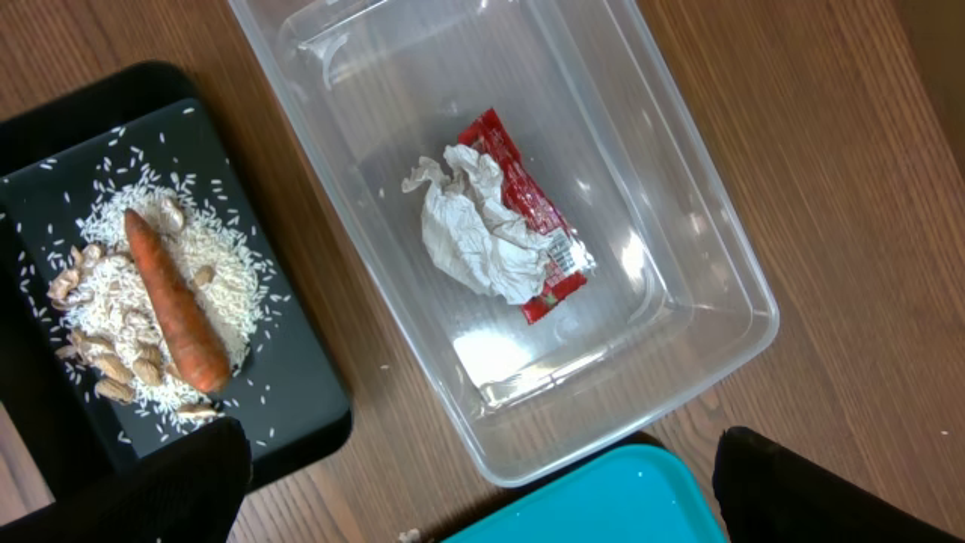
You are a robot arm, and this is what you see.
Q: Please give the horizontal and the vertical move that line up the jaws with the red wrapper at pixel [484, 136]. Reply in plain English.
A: To face the red wrapper at pixel [484, 136] head-on, the hand should translate 0.0 cm right and 1.5 cm up.
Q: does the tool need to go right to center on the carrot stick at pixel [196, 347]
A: no
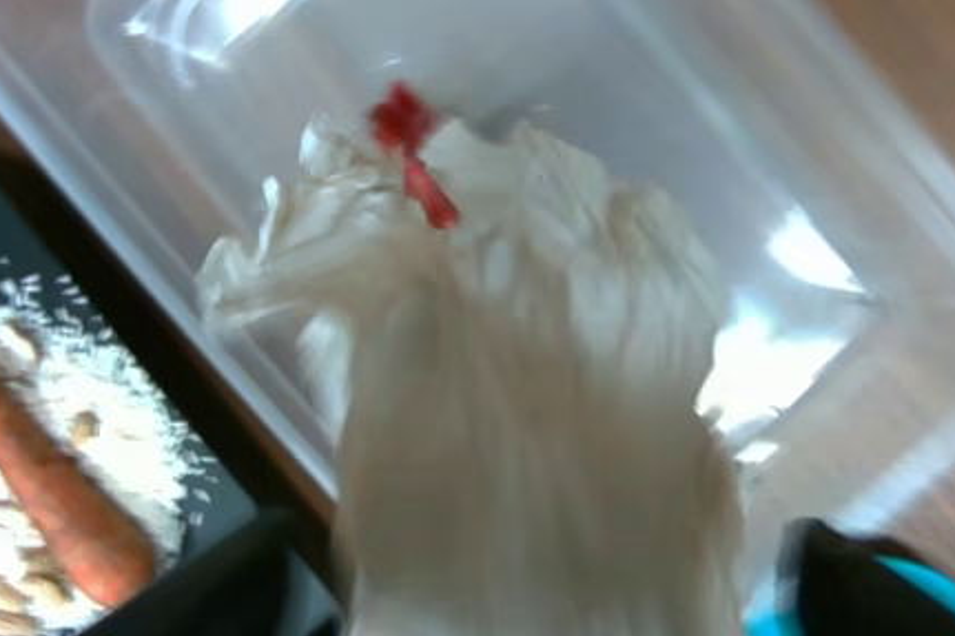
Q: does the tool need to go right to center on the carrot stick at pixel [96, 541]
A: no
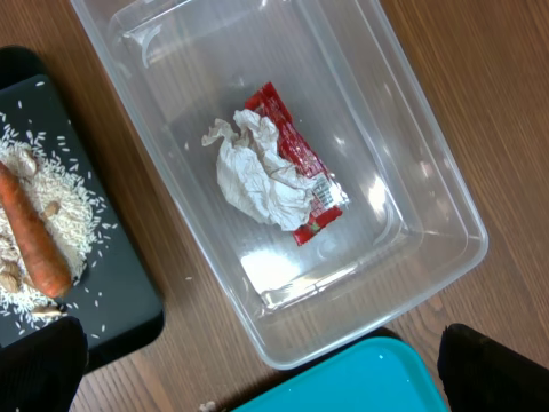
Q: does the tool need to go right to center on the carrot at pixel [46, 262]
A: no
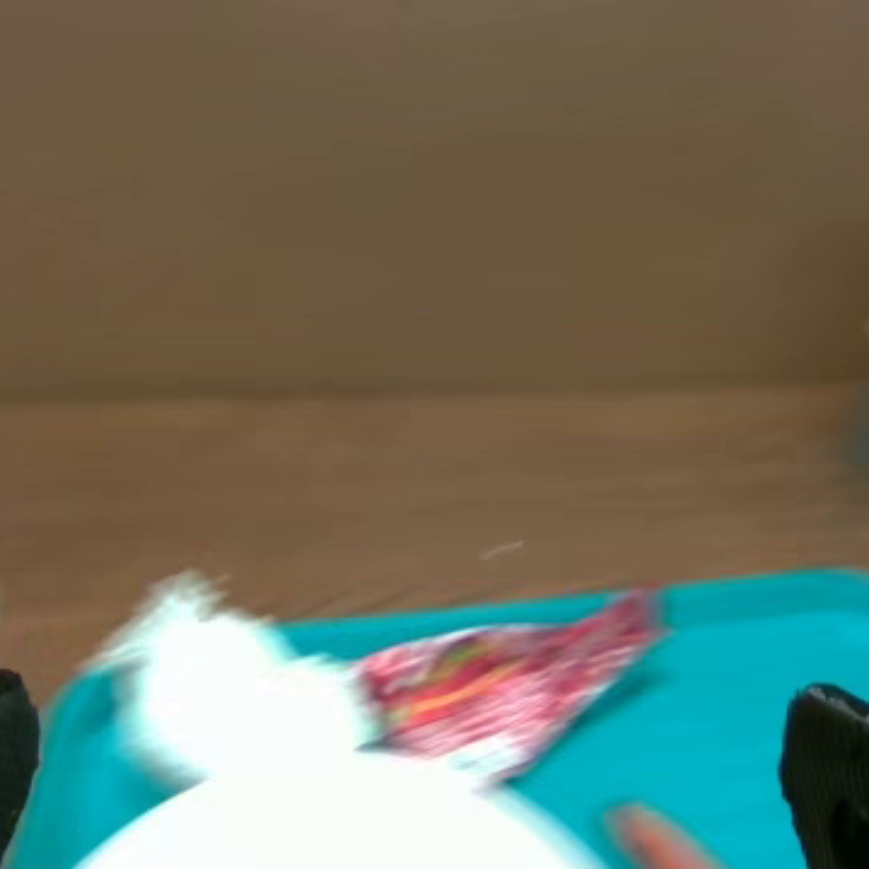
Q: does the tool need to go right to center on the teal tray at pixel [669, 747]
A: yes
